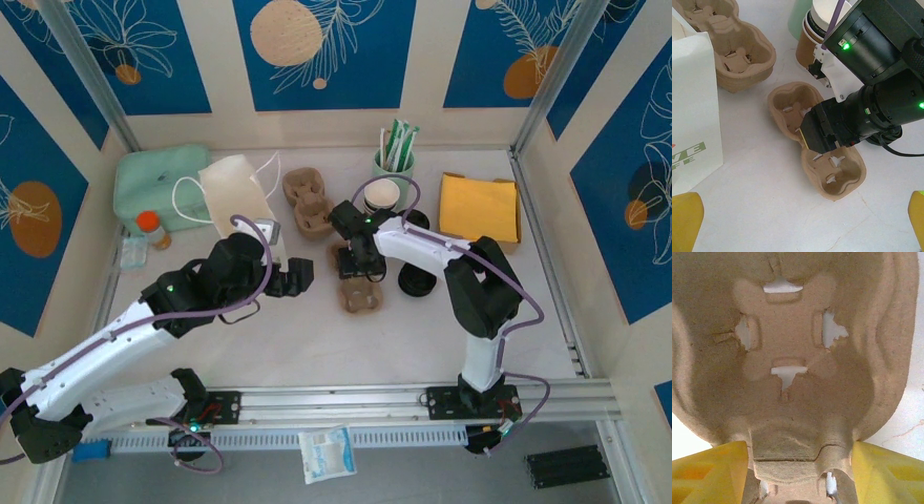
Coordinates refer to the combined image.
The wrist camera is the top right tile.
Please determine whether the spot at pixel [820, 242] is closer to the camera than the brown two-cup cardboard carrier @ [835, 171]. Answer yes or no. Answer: Yes.
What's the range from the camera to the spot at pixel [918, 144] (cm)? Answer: 47.6
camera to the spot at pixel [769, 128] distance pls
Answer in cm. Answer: 37.5
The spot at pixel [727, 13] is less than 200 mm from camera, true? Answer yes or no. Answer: No.
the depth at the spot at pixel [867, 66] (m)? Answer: 0.176
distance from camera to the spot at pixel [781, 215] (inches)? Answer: 12.7
